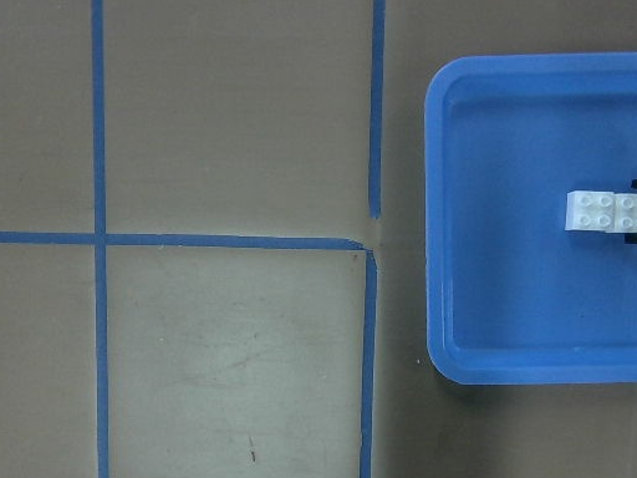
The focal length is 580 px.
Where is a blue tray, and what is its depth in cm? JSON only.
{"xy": [538, 303], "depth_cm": 50.3}
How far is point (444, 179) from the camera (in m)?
0.49
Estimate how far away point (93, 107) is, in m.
0.50
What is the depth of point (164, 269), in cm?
50.9
